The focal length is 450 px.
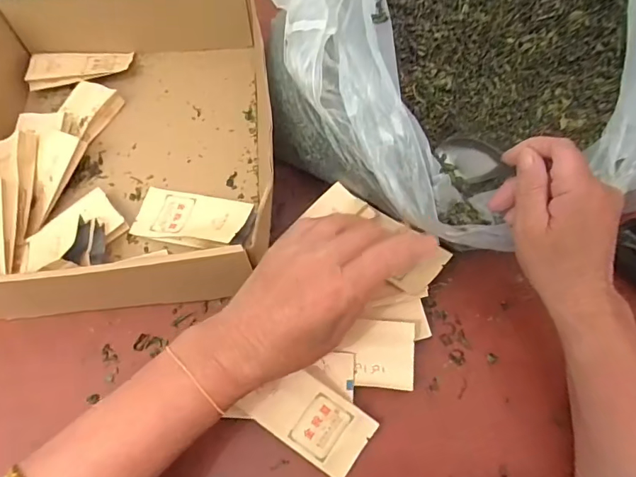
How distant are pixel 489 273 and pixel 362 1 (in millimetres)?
258

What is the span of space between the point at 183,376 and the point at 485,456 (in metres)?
0.237

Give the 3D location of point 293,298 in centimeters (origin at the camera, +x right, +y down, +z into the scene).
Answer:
(-1.5, 3.6, 27.2)

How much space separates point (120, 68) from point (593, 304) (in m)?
0.499

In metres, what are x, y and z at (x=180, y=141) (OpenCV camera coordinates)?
(-0.143, -0.101, 0.466)

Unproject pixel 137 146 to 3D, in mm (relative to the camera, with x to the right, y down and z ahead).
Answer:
(-186, -95, 464)

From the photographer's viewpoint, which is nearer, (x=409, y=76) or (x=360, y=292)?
(x=360, y=292)

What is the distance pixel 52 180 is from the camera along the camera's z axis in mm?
426

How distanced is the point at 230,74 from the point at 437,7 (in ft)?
0.752

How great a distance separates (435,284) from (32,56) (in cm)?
48.9

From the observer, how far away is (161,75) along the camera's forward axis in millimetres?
508

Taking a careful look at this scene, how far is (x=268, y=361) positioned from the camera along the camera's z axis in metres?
0.277

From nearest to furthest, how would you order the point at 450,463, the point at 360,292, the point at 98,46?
the point at 360,292 → the point at 450,463 → the point at 98,46

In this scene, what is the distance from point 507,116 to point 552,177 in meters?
0.123

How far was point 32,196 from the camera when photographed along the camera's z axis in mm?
417

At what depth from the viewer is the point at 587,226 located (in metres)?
0.294

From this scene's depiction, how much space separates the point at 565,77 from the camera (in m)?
0.402

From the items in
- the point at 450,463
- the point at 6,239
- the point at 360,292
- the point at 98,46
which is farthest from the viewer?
the point at 98,46

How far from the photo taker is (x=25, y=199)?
0.410 m

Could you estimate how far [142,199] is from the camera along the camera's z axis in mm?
434

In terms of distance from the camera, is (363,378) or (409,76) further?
(409,76)

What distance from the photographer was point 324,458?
33.6 cm
